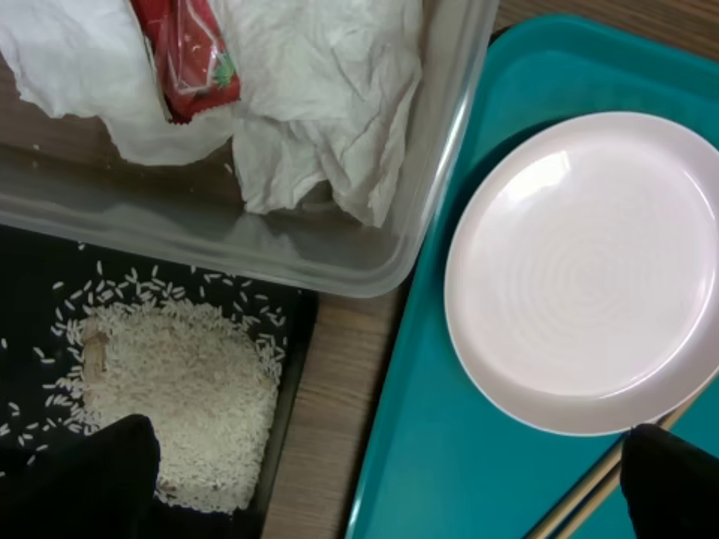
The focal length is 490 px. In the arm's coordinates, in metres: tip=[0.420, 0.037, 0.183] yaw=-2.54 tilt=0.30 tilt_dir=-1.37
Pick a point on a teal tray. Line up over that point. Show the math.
Teal tray: pixel (466, 473)
Going straight down, the gripper lands at: (350, 271)
Error right in the picture: about 0.073 m
Error up in the picture: about -0.134 m
Picture right, in the arm's axes = (cos(yaw), sin(yaw)) = (cos(-2.54), sin(-2.54)) = (-0.824, -0.566)
Picture up, in the arm's axes = (-sin(yaw), cos(yaw)) = (0.566, -0.824)
Move = error right * picture right + error up * picture up = 0.073 * (-0.824, -0.566) + (-0.134) * (0.566, -0.824) = (-0.136, 0.069) m
Goal = tip + move = (0.420, 0.037) + (-0.136, 0.069) = (0.284, 0.106) m
Distance to move = sqrt((-0.136)^2 + 0.069^2) = 0.153 m
Lined up before moving (within 0.02 m)? 0.153 >= 0.02, so no
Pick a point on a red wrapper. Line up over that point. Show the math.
Red wrapper: pixel (196, 72)
Going straight down, the gripper lands at: (350, 271)
Error right in the picture: about -0.071 m
Error up in the picture: about 0.098 m
Picture right, in the arm's axes = (cos(yaw), sin(yaw)) = (cos(-2.54), sin(-2.54)) = (-0.824, -0.566)
Picture up, in the arm's axes = (-sin(yaw), cos(yaw)) = (0.566, -0.824)
Move = error right * picture right + error up * picture up = -0.071 * (-0.824, -0.566) + 0.098 * (0.566, -0.824) = (0.114, -0.041) m
Goal = tip + move = (0.420, 0.037) + (0.114, -0.041) = (0.534, -0.004) m
Distance to move = sqrt(0.114^2 + (-0.041)^2) = 0.121 m
Lined up before moving (within 0.02 m)? 0.121 >= 0.02, so no
